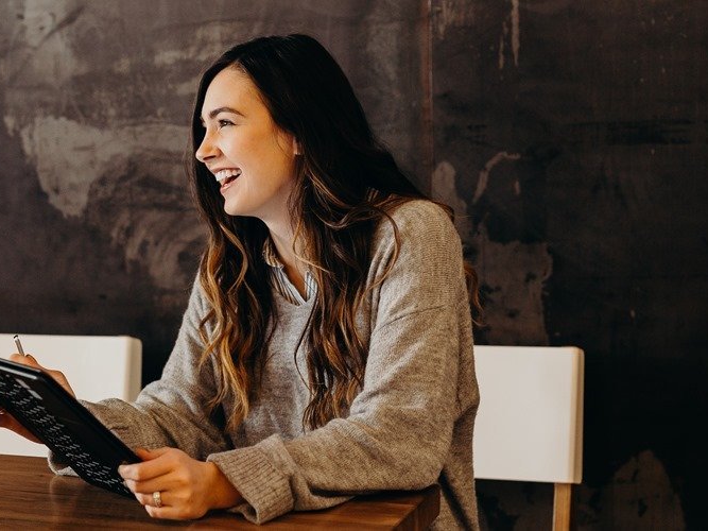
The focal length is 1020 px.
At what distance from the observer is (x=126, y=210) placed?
2.63 meters

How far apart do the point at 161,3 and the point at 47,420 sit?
1605 millimetres

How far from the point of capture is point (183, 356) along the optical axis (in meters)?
1.70

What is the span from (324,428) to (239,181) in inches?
20.2

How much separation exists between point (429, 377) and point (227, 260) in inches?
19.7

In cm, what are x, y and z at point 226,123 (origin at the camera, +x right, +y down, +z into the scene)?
(-21, -23, 166)

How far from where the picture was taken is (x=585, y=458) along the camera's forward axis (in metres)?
2.38

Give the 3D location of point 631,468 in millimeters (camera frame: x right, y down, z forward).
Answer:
(631, 464, 2357)

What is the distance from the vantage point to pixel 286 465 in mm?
1197

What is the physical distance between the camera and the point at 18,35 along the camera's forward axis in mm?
2681

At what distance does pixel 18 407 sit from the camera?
4.14 feet

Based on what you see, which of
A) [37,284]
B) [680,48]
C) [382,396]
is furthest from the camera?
[37,284]

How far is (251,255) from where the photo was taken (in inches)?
67.9

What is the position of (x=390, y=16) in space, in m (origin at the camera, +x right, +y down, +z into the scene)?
(0.09, -0.59, 2.42)

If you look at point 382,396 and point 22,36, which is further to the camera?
point 22,36

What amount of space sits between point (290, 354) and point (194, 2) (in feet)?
4.18

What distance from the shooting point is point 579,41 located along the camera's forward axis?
2319 millimetres

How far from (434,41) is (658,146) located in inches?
22.1

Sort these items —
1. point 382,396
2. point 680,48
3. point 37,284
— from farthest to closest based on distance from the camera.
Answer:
point 37,284 → point 680,48 → point 382,396

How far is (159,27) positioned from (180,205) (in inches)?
17.8

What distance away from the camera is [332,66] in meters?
1.68

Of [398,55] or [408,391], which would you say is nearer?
[408,391]

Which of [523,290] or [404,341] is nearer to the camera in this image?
[404,341]
